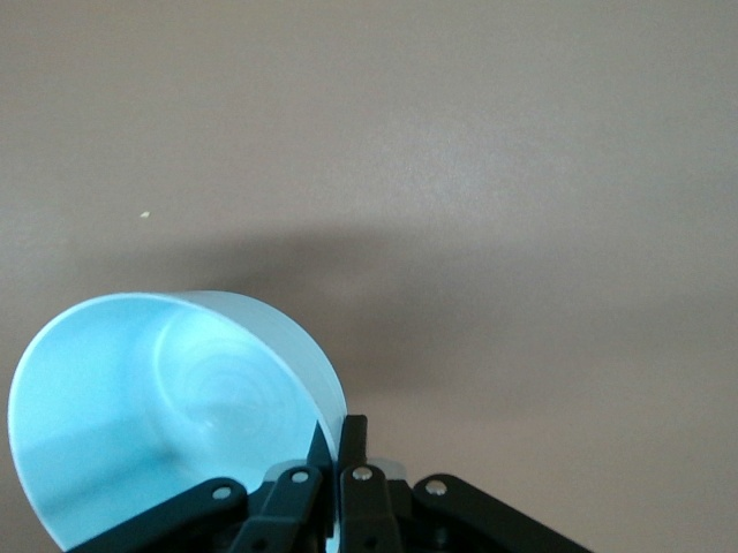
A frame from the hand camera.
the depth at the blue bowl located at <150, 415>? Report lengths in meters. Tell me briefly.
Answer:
Measured from the camera, the blue bowl located at <150, 415> is 0.188 m away.
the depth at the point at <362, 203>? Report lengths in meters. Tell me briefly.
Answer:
Measured from the camera, the point at <362, 203> is 0.299 m away.
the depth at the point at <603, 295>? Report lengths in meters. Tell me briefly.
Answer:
Measured from the camera, the point at <603, 295> is 0.305 m away.
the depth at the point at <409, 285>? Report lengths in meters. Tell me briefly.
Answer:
Measured from the camera, the point at <409, 285> is 0.306 m away.
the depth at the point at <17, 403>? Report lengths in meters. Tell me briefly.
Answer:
Measured from the camera, the point at <17, 403> is 0.145 m away.
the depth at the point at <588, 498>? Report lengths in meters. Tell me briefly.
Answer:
Measured from the camera, the point at <588, 498> is 0.325 m away.
